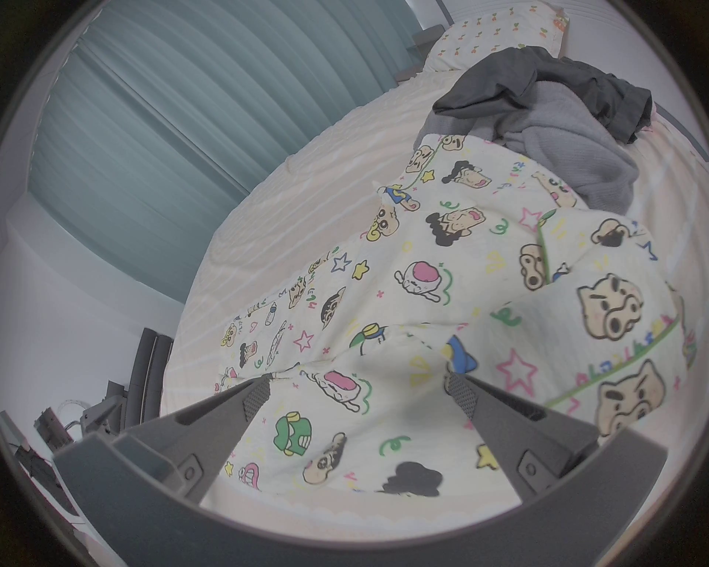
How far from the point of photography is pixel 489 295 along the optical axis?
0.446ft

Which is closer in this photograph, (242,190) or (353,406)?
(353,406)

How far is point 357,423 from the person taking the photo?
140 millimetres

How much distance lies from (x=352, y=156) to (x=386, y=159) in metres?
0.130

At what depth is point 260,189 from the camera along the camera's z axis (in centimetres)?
87.6

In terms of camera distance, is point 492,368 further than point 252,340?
No

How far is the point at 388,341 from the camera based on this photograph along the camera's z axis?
161mm

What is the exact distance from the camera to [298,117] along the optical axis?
3.134 feet

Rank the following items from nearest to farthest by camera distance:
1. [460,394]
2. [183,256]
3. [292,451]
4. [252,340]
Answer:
[460,394], [292,451], [252,340], [183,256]

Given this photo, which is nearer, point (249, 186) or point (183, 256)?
point (249, 186)

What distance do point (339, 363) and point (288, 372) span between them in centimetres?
7.1

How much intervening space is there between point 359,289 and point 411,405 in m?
0.122

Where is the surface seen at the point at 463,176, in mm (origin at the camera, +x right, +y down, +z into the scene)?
(128, -126, 187)

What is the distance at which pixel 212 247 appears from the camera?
93.2 cm

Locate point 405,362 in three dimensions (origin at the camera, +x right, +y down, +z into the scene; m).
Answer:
(0.042, 0.064, 0.146)

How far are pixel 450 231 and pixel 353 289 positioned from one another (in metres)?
0.120

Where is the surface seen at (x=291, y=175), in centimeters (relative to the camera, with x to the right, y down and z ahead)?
(-23.6, -40.9, 64.2)

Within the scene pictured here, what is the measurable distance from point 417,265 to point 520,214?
111 millimetres

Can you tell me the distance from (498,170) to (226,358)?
50.7 centimetres

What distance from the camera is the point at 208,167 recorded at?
993 mm

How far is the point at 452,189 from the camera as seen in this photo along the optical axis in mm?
192

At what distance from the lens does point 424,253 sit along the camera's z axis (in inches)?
7.26

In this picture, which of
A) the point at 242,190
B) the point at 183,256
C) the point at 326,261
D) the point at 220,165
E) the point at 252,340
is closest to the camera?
the point at 326,261
